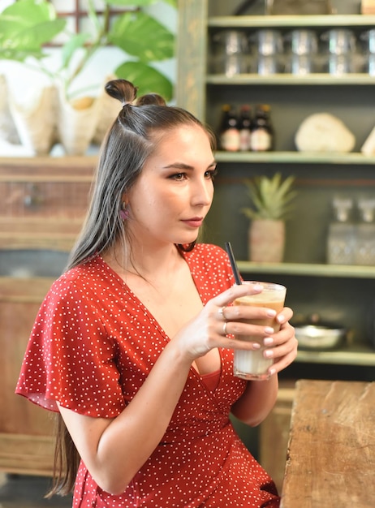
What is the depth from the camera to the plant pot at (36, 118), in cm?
308.2
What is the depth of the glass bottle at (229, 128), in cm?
321.1
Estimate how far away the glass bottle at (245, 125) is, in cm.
321.3
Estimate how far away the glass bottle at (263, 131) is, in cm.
320.3
